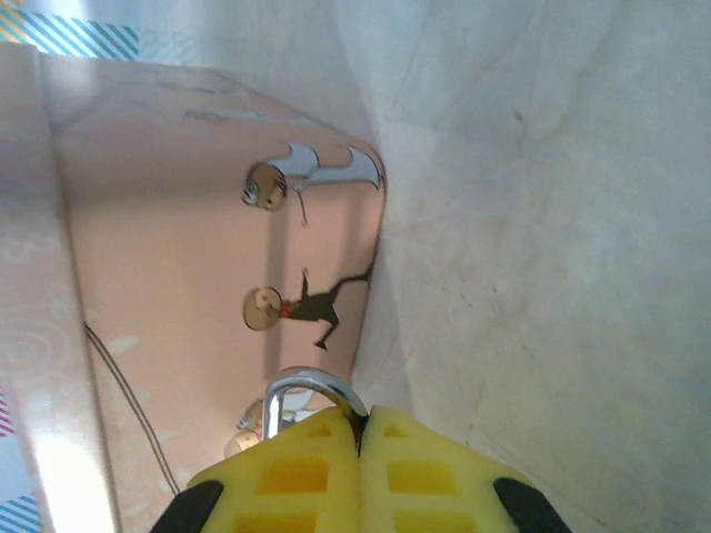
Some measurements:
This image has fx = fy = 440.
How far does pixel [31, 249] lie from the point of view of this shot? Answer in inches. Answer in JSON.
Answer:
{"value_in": 2.7}
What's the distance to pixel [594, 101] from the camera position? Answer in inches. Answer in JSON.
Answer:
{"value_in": 2.6}
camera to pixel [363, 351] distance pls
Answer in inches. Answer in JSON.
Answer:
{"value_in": 5.3}
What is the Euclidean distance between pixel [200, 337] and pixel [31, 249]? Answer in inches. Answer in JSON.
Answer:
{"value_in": 1.4}
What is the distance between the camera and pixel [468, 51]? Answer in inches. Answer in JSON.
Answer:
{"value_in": 3.4}
